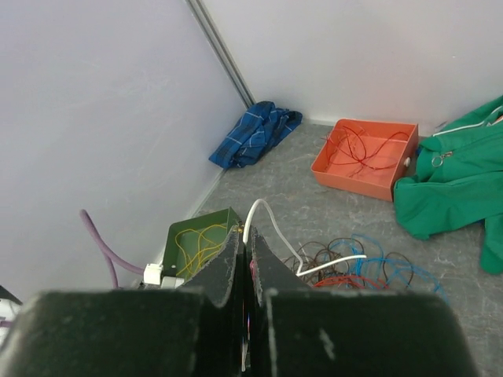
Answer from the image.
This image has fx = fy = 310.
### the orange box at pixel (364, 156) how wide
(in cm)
20.7 cm.

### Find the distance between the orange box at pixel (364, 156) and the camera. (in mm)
782 mm.

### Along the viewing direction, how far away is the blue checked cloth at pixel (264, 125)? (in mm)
950 mm.

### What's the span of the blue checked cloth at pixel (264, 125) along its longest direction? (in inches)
10.1 in.

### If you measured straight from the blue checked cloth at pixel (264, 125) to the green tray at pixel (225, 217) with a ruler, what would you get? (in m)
0.319 m.

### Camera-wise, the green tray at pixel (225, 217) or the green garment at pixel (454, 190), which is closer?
The green garment.

